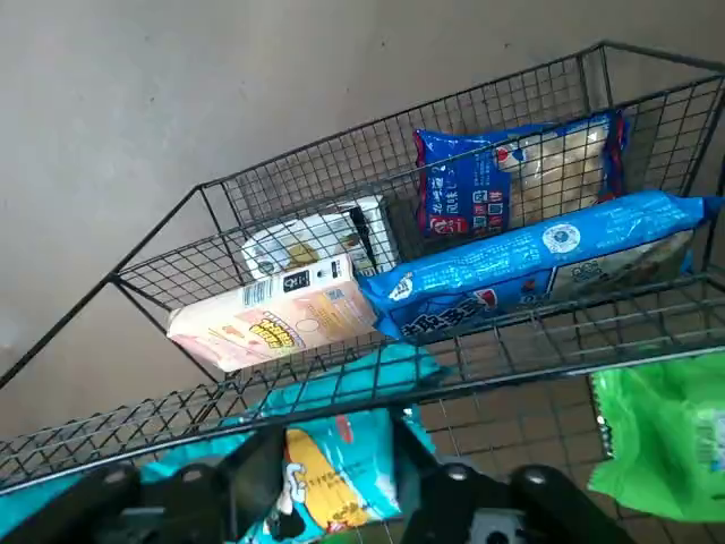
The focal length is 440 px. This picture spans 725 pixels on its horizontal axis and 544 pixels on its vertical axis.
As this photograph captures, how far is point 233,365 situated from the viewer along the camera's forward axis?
385 millimetres

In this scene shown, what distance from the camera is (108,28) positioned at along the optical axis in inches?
18.74

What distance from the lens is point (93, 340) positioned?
2.007ft

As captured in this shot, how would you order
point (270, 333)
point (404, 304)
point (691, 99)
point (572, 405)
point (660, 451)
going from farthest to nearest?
point (572, 405), point (691, 99), point (270, 333), point (404, 304), point (660, 451)

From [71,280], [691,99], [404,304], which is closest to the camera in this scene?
[404,304]

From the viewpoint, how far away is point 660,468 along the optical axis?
0.422 ft

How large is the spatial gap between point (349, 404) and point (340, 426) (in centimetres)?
1.1

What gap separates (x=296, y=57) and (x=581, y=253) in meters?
0.35

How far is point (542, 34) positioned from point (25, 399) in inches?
33.53

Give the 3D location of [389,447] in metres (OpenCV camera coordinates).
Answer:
(0.008, 0.052, 0.131)

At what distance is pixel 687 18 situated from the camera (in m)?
0.40

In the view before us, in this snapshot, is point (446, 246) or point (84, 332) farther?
point (84, 332)

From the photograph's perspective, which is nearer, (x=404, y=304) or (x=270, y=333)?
(x=404, y=304)

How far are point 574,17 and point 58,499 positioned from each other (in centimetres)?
50.6

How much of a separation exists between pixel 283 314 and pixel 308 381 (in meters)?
0.18

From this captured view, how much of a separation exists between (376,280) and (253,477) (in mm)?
215

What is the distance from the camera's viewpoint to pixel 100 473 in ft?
0.32

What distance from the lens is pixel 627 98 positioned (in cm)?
42.7

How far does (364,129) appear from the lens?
468mm

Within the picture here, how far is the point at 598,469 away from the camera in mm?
143

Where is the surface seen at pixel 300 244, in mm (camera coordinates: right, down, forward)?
(-65, -31, 455)

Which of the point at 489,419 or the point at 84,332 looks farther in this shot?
the point at 84,332

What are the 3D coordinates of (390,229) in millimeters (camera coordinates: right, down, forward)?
(28, -48, 472)
